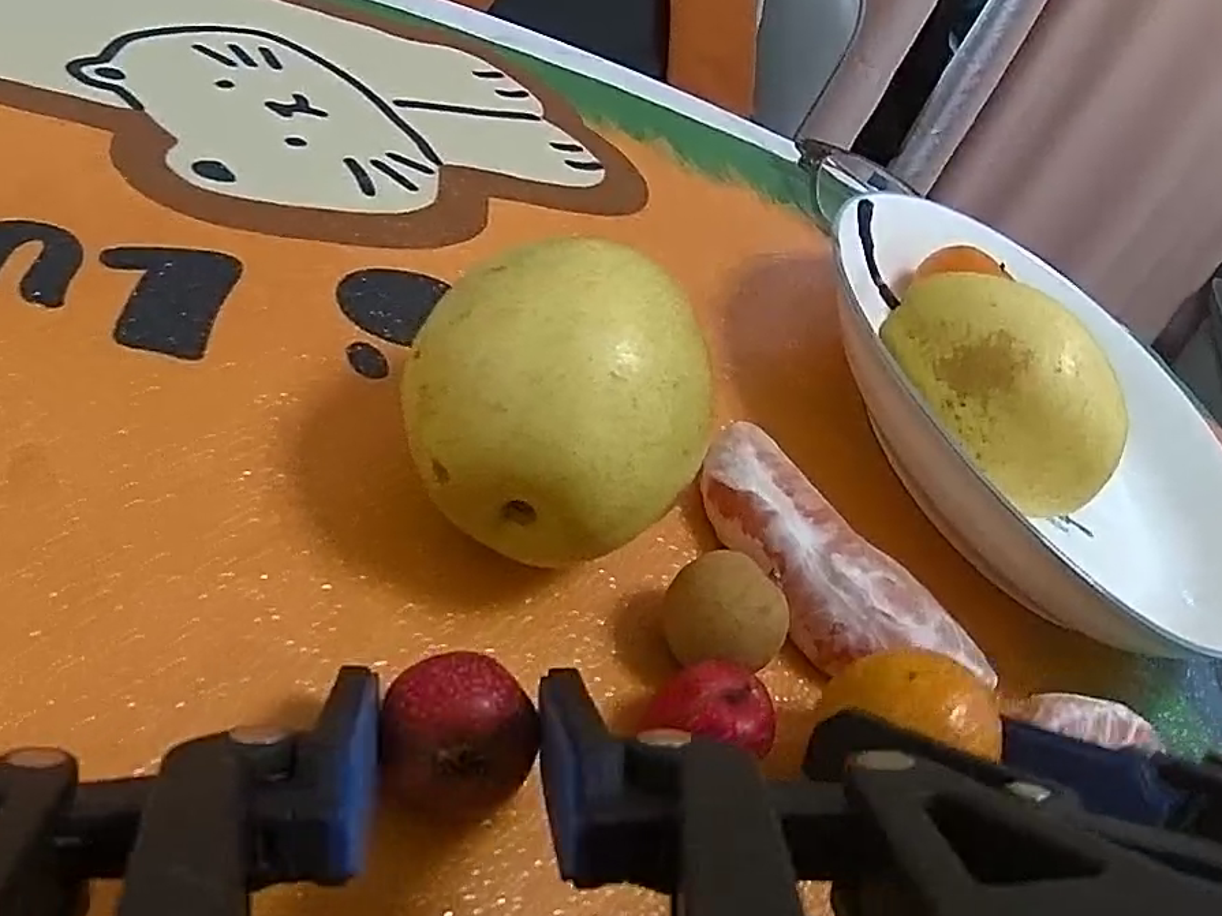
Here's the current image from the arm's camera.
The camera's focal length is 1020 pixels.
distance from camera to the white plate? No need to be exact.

About 0.30 m.

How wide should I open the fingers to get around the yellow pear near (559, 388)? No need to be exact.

I'd estimate 0.06 m.

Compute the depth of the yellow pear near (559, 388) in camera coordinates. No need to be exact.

Maybe 0.17 m.

